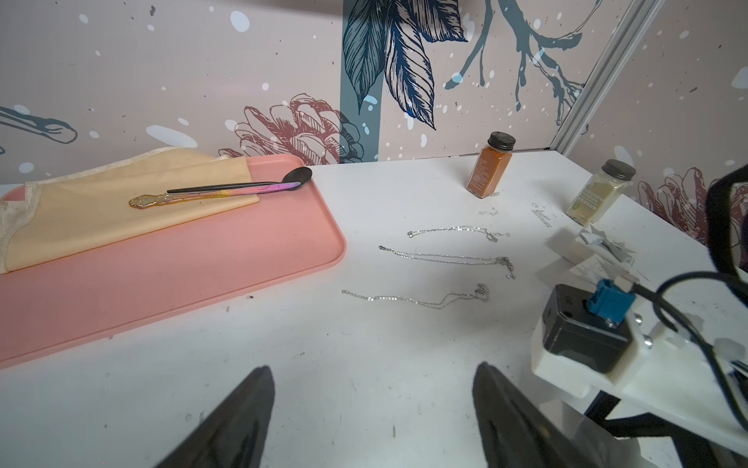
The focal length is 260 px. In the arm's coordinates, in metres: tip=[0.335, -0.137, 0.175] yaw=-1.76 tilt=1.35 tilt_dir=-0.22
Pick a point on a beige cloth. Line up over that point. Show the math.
Beige cloth: pixel (74, 215)
Spot straight below the gripper: below the image
Offset right in the image ≈ -0.350 m
Offset up in the image ≈ 0.218 m
Image right, in the arm's axes = (cos(yaw), sin(yaw)) = (cos(-1.76), sin(-1.76)) = (-0.188, -0.982)
Image up, in the arm's axes = (-sin(yaw), cos(yaw)) = (0.982, -0.188)
Move = offset right * image right + offset up * image up = -0.350 * (-0.188, -0.982) + 0.218 * (0.982, -0.188) = (0.280, 0.303) m
Target = tip + move = (0.335, -0.137) + (0.280, 0.303) = (0.615, 0.166) m
Length of the move = sqrt(0.280^2 + 0.303^2) = 0.413 m
Lined up before the move (within 0.02 m)? 0.413 >= 0.02, so no
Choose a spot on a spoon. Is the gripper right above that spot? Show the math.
Spoon: pixel (297, 178)
Spot straight below the gripper: below the image
Offset right in the image ≈ -0.106 m
Offset up in the image ≈ 0.347 m
Image right, in the arm's axes = (cos(yaw), sin(yaw)) = (cos(-1.76), sin(-1.76)) = (-0.188, -0.982)
Image up, in the arm's axes = (-sin(yaw), cos(yaw)) = (0.982, -0.188)
Move = offset right * image right + offset up * image up = -0.106 * (-0.188, -0.982) + 0.347 * (0.982, -0.188) = (0.361, 0.039) m
Target = tip + move = (0.335, -0.137) + (0.361, 0.039) = (0.696, -0.098) m
Length of the move = sqrt(0.361^2 + 0.039^2) = 0.363 m
Lined up (within 0.02 m)? 0.363 >= 0.02, so no
